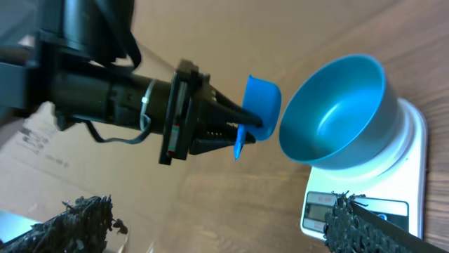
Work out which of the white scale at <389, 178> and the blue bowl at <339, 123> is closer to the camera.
white scale
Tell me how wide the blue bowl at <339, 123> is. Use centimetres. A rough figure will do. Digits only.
16
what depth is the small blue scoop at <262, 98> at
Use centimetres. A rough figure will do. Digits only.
27
